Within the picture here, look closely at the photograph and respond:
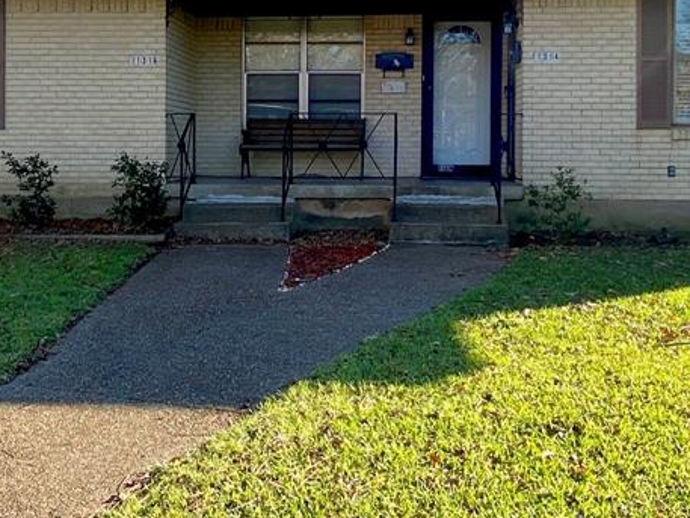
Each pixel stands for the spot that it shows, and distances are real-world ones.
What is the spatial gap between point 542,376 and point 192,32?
295 inches

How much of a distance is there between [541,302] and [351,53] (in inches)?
219

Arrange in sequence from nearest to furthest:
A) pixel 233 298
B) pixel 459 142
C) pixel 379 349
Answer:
pixel 379 349
pixel 233 298
pixel 459 142

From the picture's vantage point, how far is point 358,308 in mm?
5911

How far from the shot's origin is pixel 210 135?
1043 centimetres

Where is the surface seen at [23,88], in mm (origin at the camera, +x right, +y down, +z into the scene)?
(-3905, -2080, 8842)

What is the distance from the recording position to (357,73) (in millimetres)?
10290

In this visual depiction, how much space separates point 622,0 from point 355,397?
254 inches

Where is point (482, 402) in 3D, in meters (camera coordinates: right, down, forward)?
(0.69, 0.69, 4.00)

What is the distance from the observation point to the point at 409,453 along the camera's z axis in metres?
3.45

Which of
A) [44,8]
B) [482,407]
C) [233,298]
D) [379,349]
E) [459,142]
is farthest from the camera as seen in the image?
[459,142]

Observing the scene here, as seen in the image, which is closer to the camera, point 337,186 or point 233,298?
point 233,298

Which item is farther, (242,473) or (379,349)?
(379,349)

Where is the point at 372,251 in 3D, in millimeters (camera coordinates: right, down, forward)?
(274, -117, 7889)

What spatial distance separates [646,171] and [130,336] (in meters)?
6.27

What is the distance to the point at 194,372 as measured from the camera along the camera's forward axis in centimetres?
457

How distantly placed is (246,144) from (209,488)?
7.65 metres

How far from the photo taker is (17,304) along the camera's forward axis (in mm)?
5849

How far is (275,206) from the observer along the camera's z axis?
28.7ft

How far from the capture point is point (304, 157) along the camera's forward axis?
34.1ft

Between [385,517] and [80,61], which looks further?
[80,61]

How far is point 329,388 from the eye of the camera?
424 cm

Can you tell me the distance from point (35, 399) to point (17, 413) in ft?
0.60
